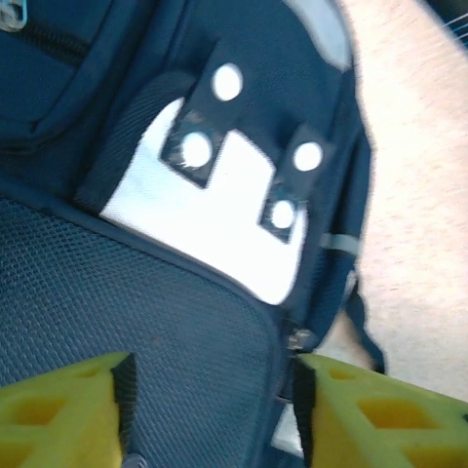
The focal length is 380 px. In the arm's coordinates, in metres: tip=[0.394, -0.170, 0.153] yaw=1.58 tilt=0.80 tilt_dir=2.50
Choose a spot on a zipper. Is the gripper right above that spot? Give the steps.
Zipper: pixel (7, 15)
Where the gripper would land: (141, 350)
Gap right in the picture ≈ -0.049 m
Gap up in the picture ≈ 0.106 m
Picture right, in the arm's axes = (cos(yaw), sin(yaw)) = (cos(1.58), sin(1.58)) = (-0.009, 1.000)
Picture up, in the arm's axes = (-sin(yaw), cos(yaw)) = (-1.000, -0.009)
Move = gap right × picture right + gap up × picture up = -0.049 × (-0.009, 1.000) + 0.106 × (-1.000, -0.009) = (-0.106, -0.050) m
Goal = tip + move = (0.394, -0.170) + (-0.106, -0.050) = (0.288, -0.220) m
Length of the move = √((-0.106)² + (-0.050)²) = 0.117 m
Lined up (within 0.02 m)? 0.117 ≥ 0.02, so no
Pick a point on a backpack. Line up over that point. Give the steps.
Backpack: pixel (135, 175)
Where the gripper would land: (141, 350)
Gap right in the picture ≈ -0.006 m
Gap up in the picture ≈ 0.060 m
Picture right, in the arm's axes = (cos(yaw), sin(yaw)) = (cos(1.58), sin(1.58)) = (-0.009, 1.000)
Picture up, in the arm's axes = (-sin(yaw), cos(yaw)) = (-1.000, -0.009)
Move = gap right × picture right + gap up × picture up = -0.006 × (-0.009, 1.000) + 0.060 × (-1.000, -0.009) = (-0.060, -0.007) m
Goal = tip + move = (0.394, -0.170) + (-0.060, -0.007) = (0.334, -0.177) m
Length of the move = √((-0.060)² + (-0.007)²) = 0.060 m
Lined up to begin with (within 0.02 m)? 0.060 ≥ 0.02, so no
